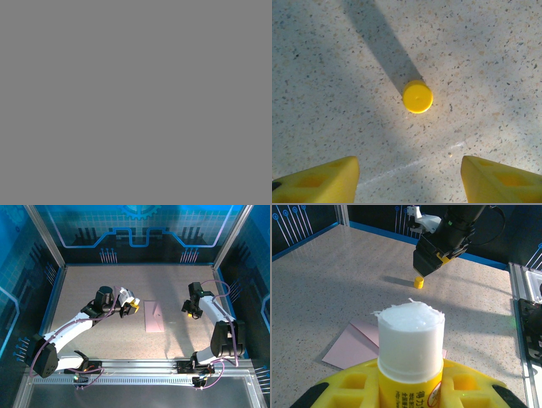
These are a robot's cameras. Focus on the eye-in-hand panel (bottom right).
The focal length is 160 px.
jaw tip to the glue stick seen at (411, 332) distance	0.05 m.
